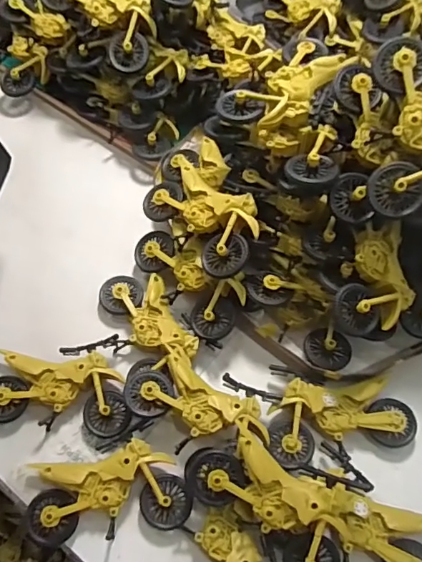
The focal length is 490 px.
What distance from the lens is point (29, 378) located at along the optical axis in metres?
0.376

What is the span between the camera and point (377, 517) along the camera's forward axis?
0.336m

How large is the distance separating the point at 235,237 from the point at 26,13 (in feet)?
1.140

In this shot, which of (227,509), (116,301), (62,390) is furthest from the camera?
(116,301)

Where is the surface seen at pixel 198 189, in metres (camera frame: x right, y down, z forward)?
(-0.011, -0.073, 0.416)

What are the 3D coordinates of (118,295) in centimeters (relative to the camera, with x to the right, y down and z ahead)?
(-8.0, 1.5, 41.6)

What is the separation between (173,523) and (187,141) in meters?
0.355

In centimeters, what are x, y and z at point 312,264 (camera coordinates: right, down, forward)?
(8.1, -1.0, 40.3)

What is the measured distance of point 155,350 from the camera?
0.409 meters

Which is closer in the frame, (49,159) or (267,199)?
(267,199)

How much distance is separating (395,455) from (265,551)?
0.131m

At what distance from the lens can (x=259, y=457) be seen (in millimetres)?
323

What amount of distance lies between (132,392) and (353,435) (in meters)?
0.178

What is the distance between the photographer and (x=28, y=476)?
1.159 feet

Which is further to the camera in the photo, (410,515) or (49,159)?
(49,159)

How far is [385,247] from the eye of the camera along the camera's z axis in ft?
1.250

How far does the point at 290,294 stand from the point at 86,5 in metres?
0.325

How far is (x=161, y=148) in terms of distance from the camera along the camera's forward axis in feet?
1.641

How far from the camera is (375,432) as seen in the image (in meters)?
0.379

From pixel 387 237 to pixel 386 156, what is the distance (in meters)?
0.057

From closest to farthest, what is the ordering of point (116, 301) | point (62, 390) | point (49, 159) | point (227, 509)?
point (227, 509) → point (62, 390) → point (116, 301) → point (49, 159)

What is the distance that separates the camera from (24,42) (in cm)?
53.4
